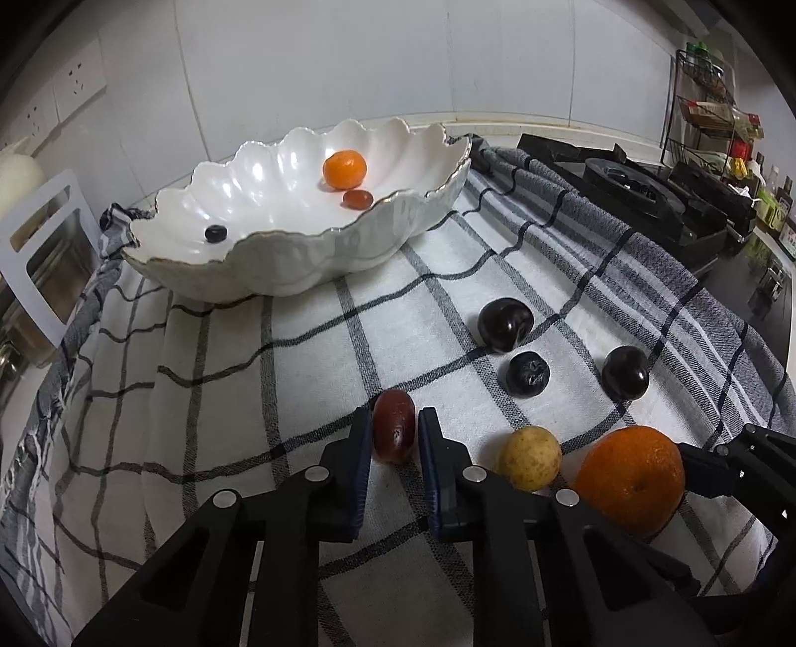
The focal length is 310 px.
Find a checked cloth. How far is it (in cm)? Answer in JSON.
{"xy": [167, 400], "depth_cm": 14.3}
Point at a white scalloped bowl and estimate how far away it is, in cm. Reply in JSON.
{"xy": [291, 234], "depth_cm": 11.6}
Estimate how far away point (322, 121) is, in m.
0.306
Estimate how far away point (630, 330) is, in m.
0.141
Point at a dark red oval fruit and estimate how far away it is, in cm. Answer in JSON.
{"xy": [393, 409], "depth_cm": 11.9}
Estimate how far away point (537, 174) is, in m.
0.220
